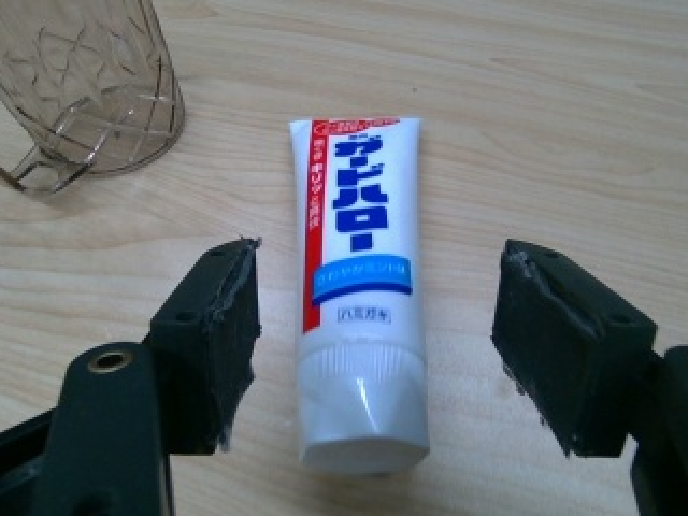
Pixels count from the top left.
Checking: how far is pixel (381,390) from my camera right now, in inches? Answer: Pixel (381,390) sits about 4.8 in away.
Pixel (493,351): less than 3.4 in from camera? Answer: No
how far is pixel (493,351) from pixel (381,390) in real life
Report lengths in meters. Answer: ~0.062 m
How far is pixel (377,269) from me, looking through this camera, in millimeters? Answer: Roughly 143 mm.
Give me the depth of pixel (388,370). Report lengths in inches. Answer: About 4.9 in from the camera.
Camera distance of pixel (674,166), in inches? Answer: It's about 8.4 in away.
